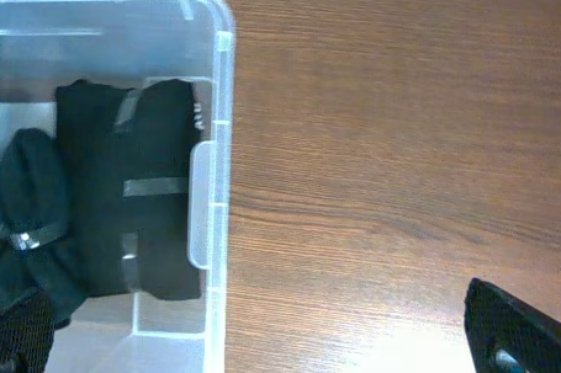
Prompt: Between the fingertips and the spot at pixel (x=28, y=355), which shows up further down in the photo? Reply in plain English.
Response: In the photo, the spot at pixel (x=28, y=355) appears further down.

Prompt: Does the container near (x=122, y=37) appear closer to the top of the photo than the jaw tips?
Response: Yes.

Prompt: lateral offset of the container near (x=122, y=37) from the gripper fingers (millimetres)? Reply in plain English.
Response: The off-center distance of the container near (x=122, y=37) from the gripper centerline is 94 millimetres left.

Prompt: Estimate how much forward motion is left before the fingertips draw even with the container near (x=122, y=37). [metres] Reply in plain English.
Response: For the fingertips to be even with the container near (x=122, y=37), the arm must advance 0.253 metres.

